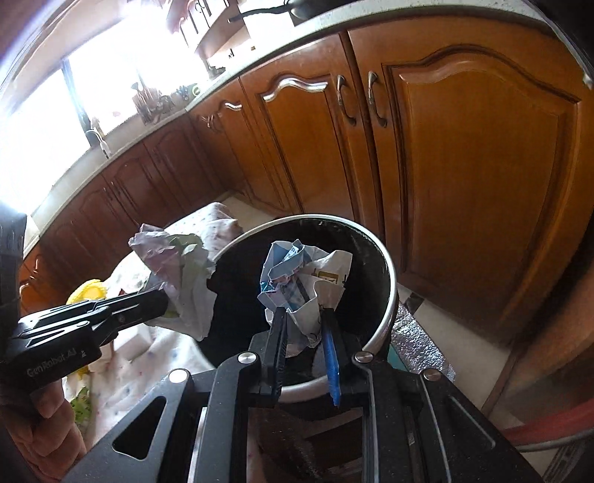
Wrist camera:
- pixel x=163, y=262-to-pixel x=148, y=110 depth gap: 109 cm.
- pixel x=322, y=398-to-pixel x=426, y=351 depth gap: 20 cm.
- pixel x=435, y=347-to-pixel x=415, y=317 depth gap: 27 cm.
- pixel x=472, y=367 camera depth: 44 cm.
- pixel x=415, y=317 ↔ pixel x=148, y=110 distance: 212 cm.
